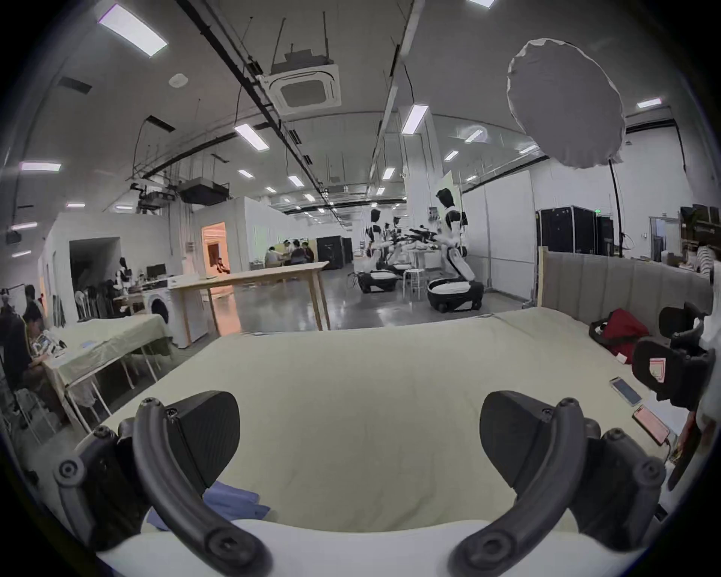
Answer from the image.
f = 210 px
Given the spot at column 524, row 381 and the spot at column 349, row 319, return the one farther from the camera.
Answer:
the spot at column 349, row 319
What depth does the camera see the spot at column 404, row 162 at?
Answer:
around 5.48 meters
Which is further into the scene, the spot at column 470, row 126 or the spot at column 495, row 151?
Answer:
the spot at column 495, row 151
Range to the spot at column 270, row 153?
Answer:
around 6.29 meters
